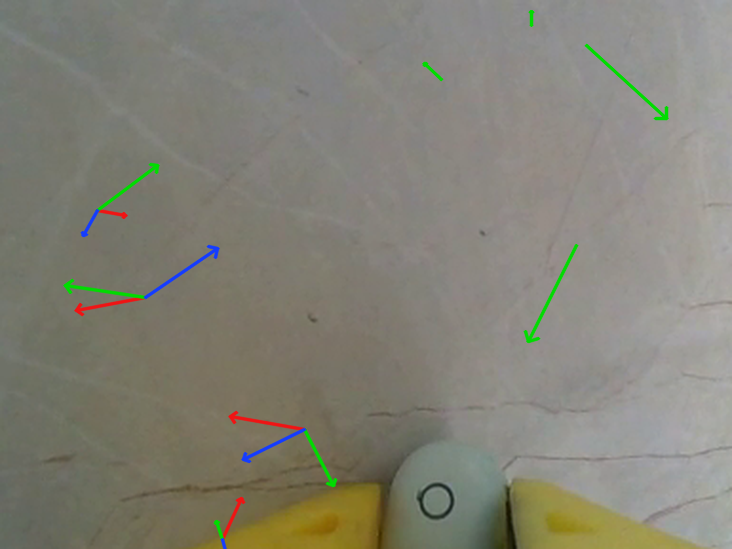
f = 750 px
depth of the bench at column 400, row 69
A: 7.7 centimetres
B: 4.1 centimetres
A
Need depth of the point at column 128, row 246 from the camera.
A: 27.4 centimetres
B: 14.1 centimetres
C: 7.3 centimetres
C
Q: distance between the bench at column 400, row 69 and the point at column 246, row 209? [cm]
2.2 centimetres
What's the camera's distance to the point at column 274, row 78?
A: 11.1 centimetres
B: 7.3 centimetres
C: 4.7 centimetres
B
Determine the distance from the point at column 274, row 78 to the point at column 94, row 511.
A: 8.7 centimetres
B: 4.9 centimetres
B
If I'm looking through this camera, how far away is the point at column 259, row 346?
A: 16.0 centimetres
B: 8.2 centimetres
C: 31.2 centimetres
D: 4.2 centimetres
B
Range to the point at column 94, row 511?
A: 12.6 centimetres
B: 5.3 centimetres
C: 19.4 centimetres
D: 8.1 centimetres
D
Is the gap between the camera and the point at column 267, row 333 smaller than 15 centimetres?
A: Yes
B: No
A
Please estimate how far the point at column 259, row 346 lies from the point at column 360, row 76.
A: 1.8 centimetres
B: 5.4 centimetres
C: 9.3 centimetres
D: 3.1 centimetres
D
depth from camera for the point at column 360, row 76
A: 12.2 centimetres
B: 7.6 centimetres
B
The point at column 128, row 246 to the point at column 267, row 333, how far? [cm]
1.8 centimetres
